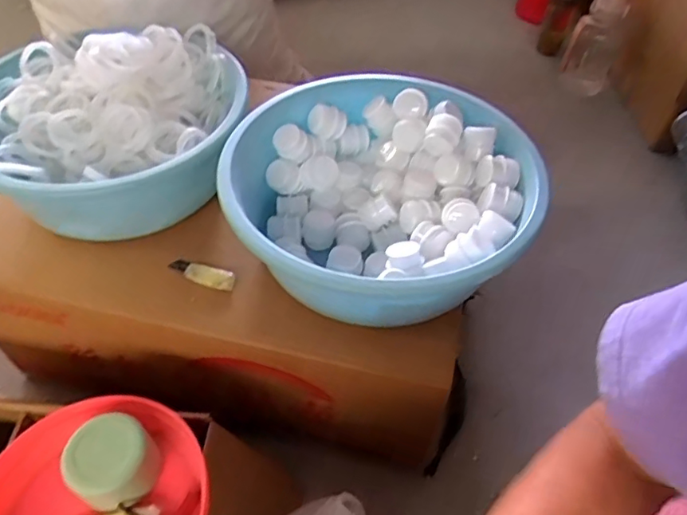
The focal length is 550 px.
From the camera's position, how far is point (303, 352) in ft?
2.095

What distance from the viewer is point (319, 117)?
2.460 feet

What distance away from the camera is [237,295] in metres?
0.680

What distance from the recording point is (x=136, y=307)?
68.0 centimetres

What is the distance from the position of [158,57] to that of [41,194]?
10.01 inches

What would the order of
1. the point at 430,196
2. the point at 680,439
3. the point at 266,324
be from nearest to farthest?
the point at 680,439 < the point at 266,324 < the point at 430,196

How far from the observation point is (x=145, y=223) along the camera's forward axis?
70.5 centimetres

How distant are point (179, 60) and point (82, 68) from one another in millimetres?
131

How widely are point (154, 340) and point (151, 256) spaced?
111 mm

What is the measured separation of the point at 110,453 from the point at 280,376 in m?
0.208

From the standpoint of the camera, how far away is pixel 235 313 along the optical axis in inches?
26.26

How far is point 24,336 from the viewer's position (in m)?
0.774

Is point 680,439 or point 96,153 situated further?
point 96,153

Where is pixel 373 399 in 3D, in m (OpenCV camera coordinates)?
(0.036, 0.172, 0.668)

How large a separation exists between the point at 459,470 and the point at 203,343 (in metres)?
0.430

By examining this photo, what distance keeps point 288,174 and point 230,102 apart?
0.148 metres

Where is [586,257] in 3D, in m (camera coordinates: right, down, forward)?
(0.665, 0.001, 1.503)

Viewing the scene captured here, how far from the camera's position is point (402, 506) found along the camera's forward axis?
803 mm

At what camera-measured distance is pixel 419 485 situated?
815 mm

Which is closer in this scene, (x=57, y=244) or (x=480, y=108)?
(x=57, y=244)

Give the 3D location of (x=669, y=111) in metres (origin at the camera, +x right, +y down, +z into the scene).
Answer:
(0.896, -0.402, 1.512)

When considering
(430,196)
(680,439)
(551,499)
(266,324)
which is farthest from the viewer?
(430,196)

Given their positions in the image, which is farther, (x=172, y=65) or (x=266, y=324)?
(x=172, y=65)
